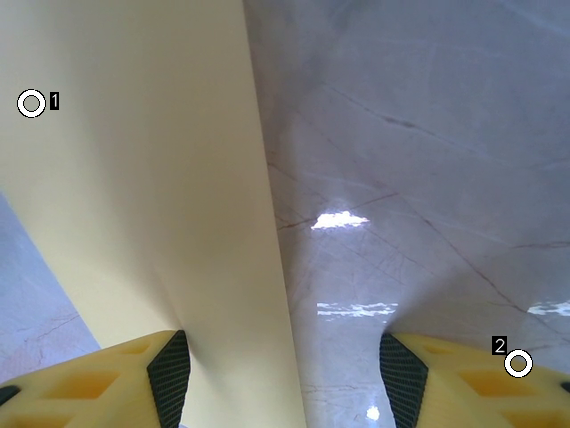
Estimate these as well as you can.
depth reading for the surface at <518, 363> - 67 millimeters.
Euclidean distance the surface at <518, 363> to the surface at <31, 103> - 118 millimeters.
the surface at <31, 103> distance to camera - 80 millimeters.
